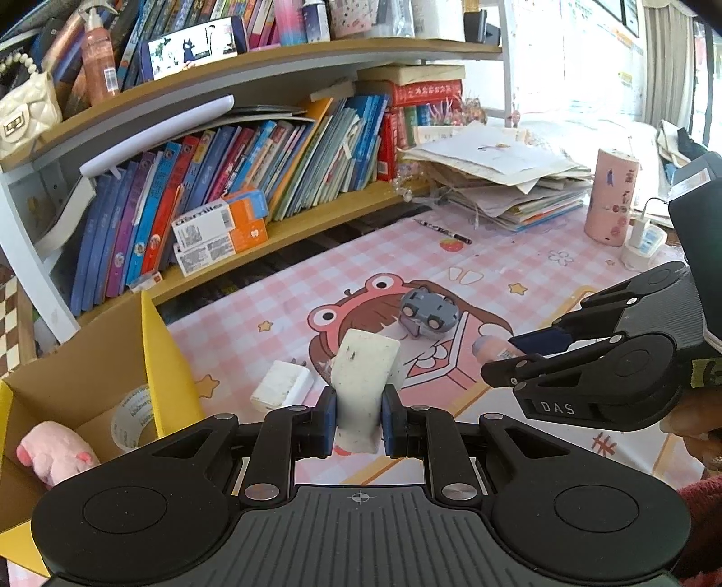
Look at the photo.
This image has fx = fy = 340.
Which one is less deep in the scene, the spot at pixel (576, 207) or the spot at pixel (224, 454)?
A: the spot at pixel (224, 454)
B: the spot at pixel (576, 207)
=> A
How far does the spot at pixel (550, 413) lie from the point of view of this shot?
A: 19.5 centimeters
B: 13.5 centimeters
C: 28.3 centimeters
D: 9.3 centimeters
=> B
Guess how far the spot at pixel (564, 225) is from the lens.
A: 53.4 centimeters
B: 13.3 centimeters
C: 26.6 centimeters
=> A
What is the depth value of the spot at pixel (210, 177)?
A: 45.6 centimeters
B: 70.4 centimeters
C: 108.8 centimeters
D: 168.0 centimeters
=> A
How much distance separates the camera from the spot at pixel (205, 65)?
A: 31.0 centimeters
B: 55.1 centimeters
=> A
What is the direct line distance between the spot at pixel (210, 177) and the spot at pixel (224, 454)?
A: 49.3 centimeters
B: 82.3 centimeters
C: 17.7 centimeters
D: 29.5 centimeters
=> A
